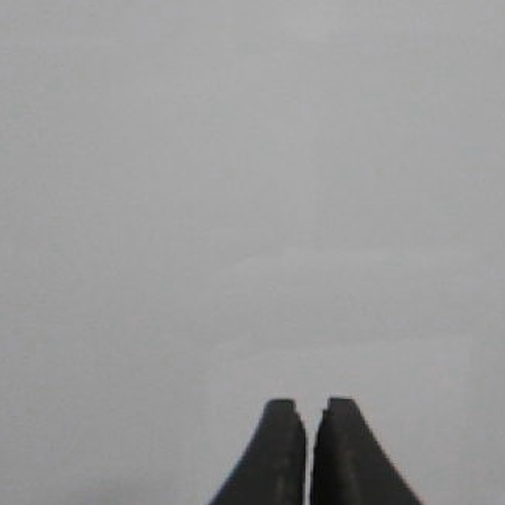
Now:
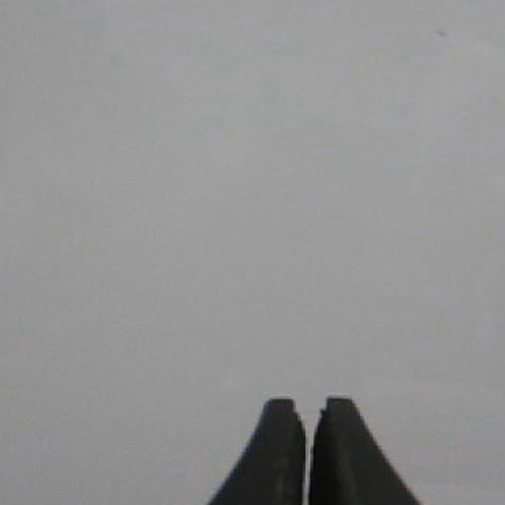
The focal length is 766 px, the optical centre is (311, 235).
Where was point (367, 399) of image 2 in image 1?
[234, 300]
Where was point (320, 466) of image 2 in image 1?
on the gripper
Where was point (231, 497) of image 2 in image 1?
on the gripper
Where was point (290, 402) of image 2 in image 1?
on the gripper
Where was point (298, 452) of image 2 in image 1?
on the gripper
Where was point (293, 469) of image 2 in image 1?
on the gripper
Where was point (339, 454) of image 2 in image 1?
on the gripper
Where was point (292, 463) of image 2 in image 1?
on the gripper
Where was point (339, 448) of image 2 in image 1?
on the gripper
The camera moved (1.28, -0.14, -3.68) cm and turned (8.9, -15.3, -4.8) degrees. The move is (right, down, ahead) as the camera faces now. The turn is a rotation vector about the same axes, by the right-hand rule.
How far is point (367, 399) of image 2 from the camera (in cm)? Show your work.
In image 1: (234, 300)
Lens distortion: small
Corrected for the turn = (234, 300) rotated by (-8.9, 15.3, 4.8) degrees = (430, 426)
Parallax in x = 430 - 367 = 63 px
Pixels from centre = 430 - 311 = 119 px
Depth = (focal length * move right - pixels from centre * move ahead) / parallax = (766 * 1.28 - 119 * (-3.68)) / 63 = (980.48 - (-437.92)) / 63 = 1418.4 / 63 = 22.5 cm
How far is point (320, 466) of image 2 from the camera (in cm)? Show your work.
In image 1: it moves with the camera, so can't triangulate
Depth by eye ~ 9.6 cm
